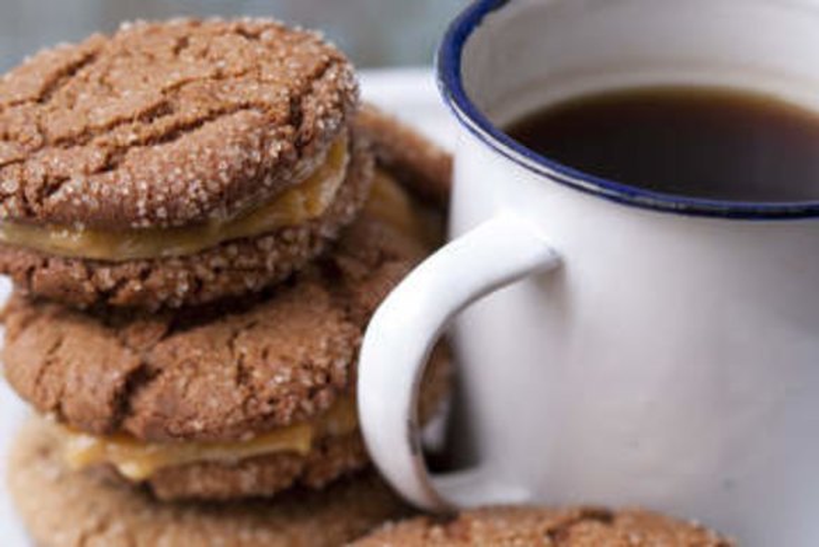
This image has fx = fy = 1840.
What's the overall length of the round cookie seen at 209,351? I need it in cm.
6.6 centimetres
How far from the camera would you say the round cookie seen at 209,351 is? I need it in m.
0.286 metres
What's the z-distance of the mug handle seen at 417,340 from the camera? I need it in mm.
271 millimetres
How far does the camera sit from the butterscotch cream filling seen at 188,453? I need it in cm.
28.9 centimetres
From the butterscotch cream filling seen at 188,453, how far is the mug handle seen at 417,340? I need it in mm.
44 millimetres
